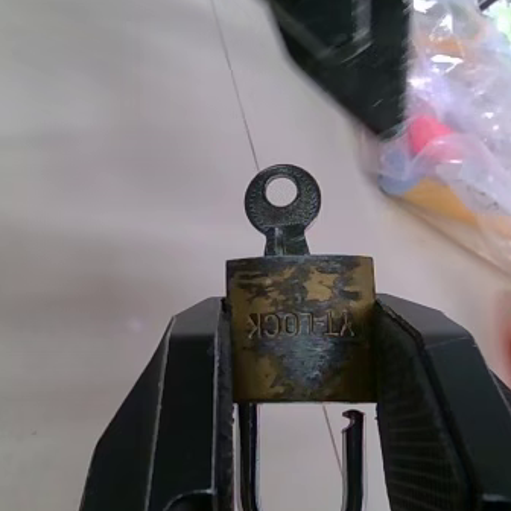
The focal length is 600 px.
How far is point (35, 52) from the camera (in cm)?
28.0
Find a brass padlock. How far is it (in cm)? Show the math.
Pixel: (300, 304)
Edge pixels: (227, 284), (373, 284)
Apparent size = 373 - 227 = 146 px
Real size: about 2.3 cm
Distance = focal length * real size / apparent size = 600 * 2.3 / 146 = 9.5 cm
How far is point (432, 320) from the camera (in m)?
0.084
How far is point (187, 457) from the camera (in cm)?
6.3
